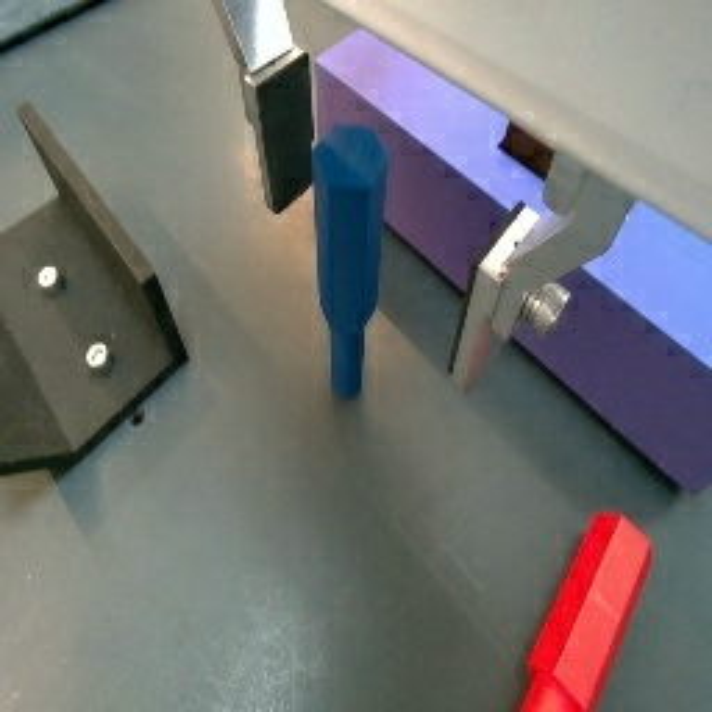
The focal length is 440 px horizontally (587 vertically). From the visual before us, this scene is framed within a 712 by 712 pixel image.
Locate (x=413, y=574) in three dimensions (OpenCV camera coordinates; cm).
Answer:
(2.6, 6.6, 17.3)

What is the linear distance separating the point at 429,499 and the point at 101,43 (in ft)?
1.13

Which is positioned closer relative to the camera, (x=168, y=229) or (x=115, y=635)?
(x=115, y=635)

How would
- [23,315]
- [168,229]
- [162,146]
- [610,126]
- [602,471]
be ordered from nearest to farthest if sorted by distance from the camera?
[610,126], [602,471], [23,315], [168,229], [162,146]

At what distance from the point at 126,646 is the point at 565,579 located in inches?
6.58

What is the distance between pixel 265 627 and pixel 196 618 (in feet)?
0.09

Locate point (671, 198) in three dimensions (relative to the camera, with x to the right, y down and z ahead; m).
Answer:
(0.044, -0.016, 0.059)

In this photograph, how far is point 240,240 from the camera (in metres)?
0.24

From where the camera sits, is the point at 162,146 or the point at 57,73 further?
the point at 57,73

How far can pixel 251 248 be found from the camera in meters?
0.24

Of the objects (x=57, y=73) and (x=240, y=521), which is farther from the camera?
(x=57, y=73)

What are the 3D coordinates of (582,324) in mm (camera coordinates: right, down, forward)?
(99, -10, 181)

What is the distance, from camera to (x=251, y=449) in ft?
0.64

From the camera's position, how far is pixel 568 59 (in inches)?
2.38

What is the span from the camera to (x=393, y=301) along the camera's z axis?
22.9cm

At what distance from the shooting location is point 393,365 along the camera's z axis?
213 mm

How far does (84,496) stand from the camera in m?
0.18

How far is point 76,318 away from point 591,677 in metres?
0.24

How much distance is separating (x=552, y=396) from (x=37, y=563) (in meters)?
0.23

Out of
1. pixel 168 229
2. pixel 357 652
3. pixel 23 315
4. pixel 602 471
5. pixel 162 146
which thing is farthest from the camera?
pixel 162 146

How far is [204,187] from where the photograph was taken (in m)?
0.26

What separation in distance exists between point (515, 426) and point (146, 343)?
0.18 metres

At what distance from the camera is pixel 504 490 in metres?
0.19
